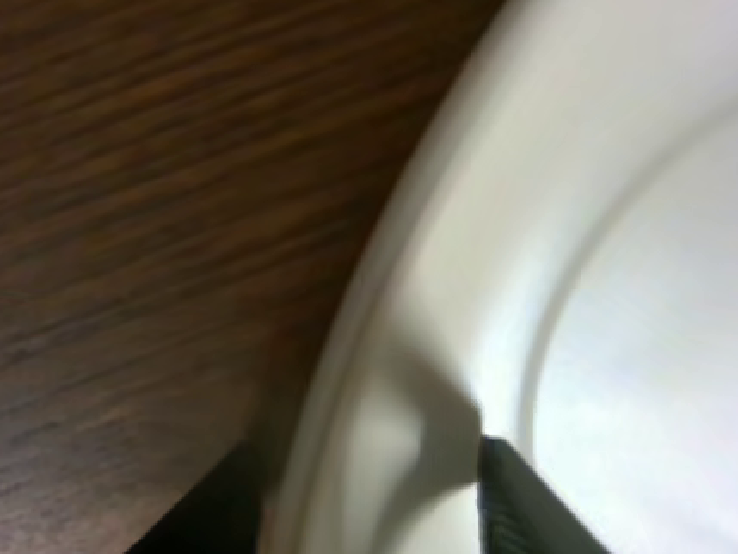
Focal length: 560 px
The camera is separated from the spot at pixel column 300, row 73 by 0.08 meters.
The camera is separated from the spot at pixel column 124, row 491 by 0.10 meters.
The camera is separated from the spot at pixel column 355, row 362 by 0.09 meters.
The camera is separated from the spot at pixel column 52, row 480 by 0.09 meters.
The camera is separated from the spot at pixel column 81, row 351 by 0.09 meters.
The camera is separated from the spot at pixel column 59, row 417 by 0.09 meters.
